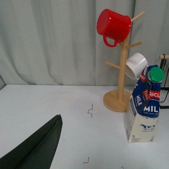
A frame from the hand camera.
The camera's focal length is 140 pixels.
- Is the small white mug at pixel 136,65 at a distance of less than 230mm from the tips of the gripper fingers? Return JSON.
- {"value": false}
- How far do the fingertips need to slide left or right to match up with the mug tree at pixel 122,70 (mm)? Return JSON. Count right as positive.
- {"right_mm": 51}
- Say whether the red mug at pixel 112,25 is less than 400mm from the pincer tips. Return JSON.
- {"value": true}
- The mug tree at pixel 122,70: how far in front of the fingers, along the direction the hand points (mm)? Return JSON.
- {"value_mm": 338}
